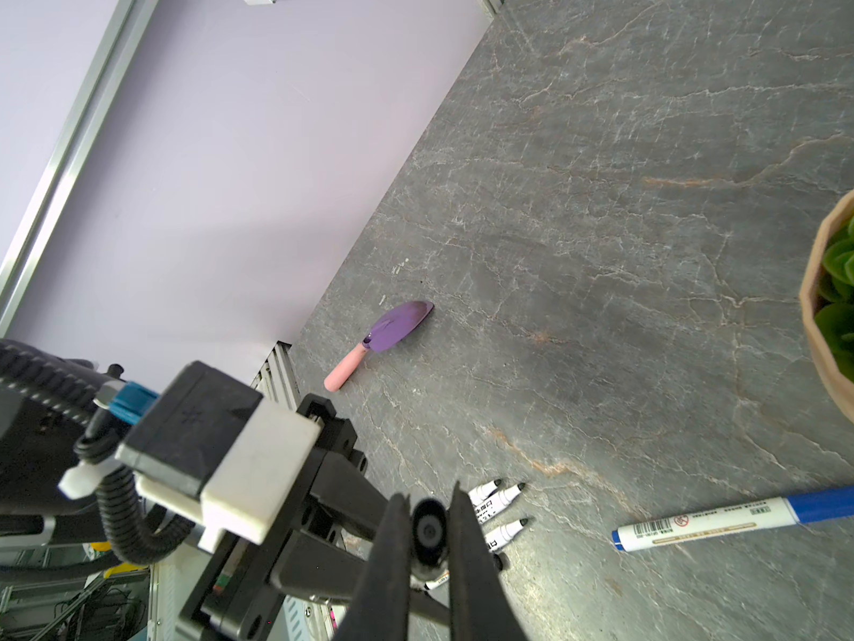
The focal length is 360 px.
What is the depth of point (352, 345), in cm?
57.0
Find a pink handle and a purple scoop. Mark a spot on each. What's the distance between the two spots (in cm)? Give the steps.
Pink handle: pixel (336, 379), depth ≈ 53.6 cm
Purple scoop: pixel (400, 319), depth ≈ 48.3 cm
Difference across the image ≈ 13.1 cm
Depth difference = 53.6 − 48.3 = 5.3 cm
Straight-line distance = √(difference across the image² + depth difference²) = √(13.1² + 5.3²) = 14.1 cm
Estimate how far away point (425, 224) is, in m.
0.543
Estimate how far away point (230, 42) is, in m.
0.487
